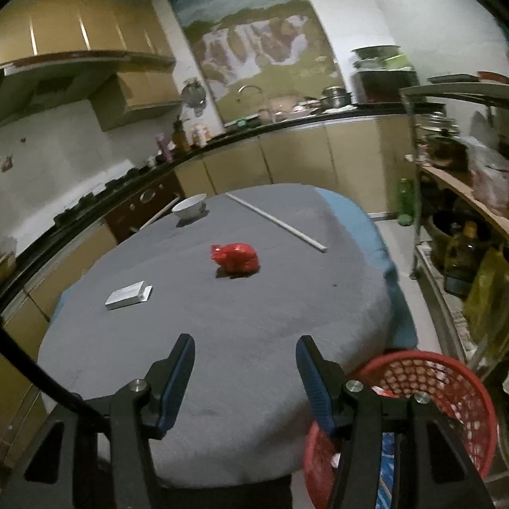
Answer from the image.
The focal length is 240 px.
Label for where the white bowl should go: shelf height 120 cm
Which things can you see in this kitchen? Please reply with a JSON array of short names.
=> ["table", "grey cloth", "bowl", "long white stick", "red bundle", "small white box", "red basket", "metal shelf", "cabinets", "range hood", "green bottle", "waterfall picture"]
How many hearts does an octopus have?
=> An octopus has three hearts.
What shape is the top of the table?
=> Round or oval
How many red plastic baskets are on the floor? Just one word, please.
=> One
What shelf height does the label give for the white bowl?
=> The label gives a shelf height of 120 cm.
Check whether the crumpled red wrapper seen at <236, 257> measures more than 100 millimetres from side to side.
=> no
